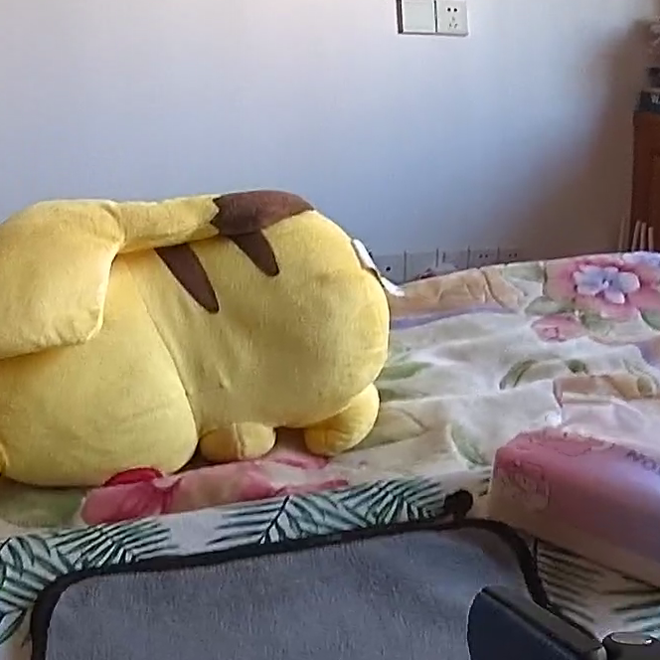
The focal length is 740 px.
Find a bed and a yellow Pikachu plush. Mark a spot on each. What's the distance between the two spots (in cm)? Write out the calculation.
Bed: pixel (576, 369), depth ≈ 71.8 cm
Yellow Pikachu plush: pixel (169, 353), depth ≈ 56.6 cm
Difference in the image plane ≈ 40.6 cm
Depth difference = 71.8 - 56.6 = 15.2 cm
Distance = √(difference in the image plane² + depth difference²) = √(40.6² + 15.2²) = 43.4 cm
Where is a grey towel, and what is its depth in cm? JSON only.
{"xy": [279, 657], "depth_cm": 36.7}
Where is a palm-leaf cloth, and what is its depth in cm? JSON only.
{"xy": [309, 503], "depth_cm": 50.8}
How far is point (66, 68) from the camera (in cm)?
134.0
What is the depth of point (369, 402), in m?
0.633
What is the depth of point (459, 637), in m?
0.368
